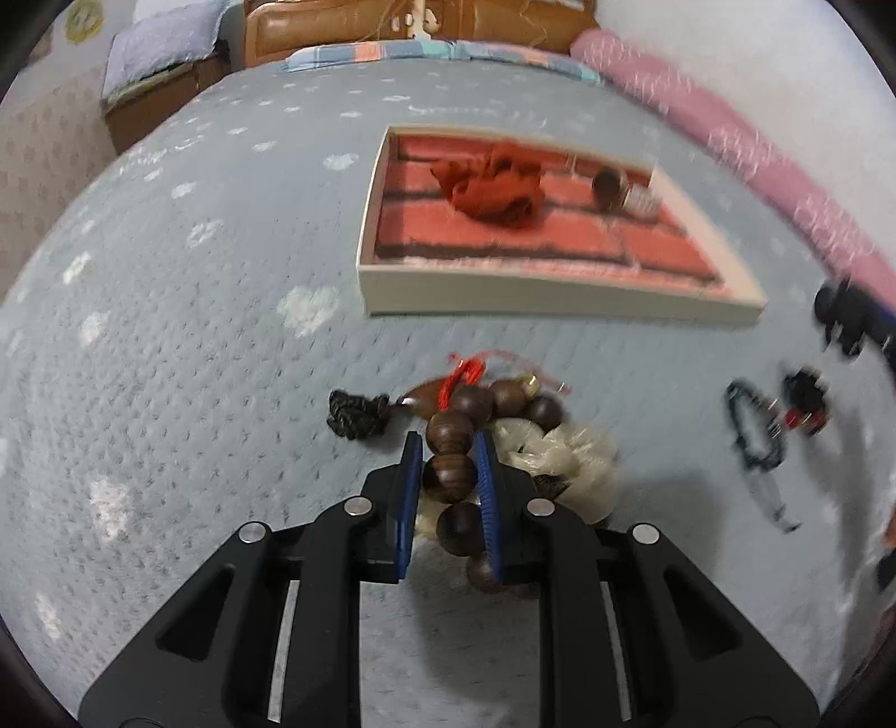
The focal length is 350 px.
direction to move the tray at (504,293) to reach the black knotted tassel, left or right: left
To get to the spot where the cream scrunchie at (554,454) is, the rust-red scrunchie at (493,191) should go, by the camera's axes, 0.9 centimetres right, 15.5 centimetres down and 10.0 centimetres back.
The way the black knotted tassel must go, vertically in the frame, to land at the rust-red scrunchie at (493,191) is up.
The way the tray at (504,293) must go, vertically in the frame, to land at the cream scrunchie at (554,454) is down.
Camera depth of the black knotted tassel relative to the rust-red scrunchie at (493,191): closer.
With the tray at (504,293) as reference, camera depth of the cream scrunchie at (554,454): closer.
